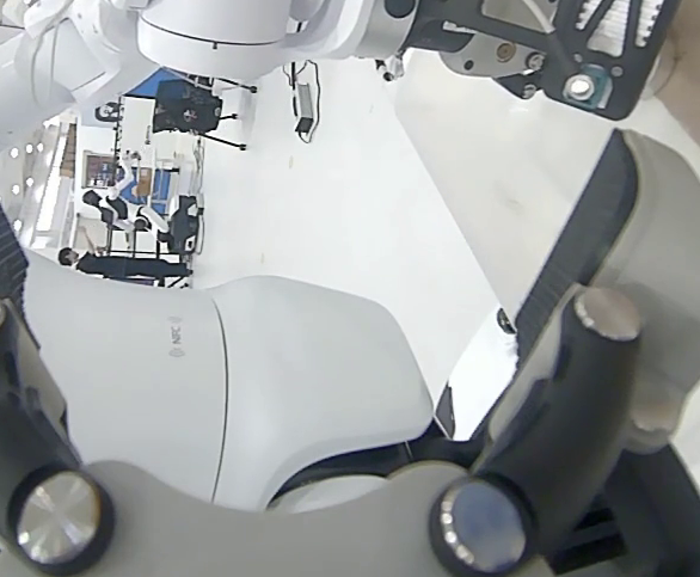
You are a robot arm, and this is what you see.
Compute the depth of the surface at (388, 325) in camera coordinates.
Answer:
57.8 cm.
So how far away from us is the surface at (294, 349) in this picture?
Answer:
51.4 cm.
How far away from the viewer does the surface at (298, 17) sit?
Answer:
27.1 cm.
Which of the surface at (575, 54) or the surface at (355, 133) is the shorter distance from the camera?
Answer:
The surface at (575, 54).
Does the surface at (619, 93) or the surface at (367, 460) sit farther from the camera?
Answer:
The surface at (367, 460).
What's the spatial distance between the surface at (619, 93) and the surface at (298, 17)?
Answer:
14.9 cm.
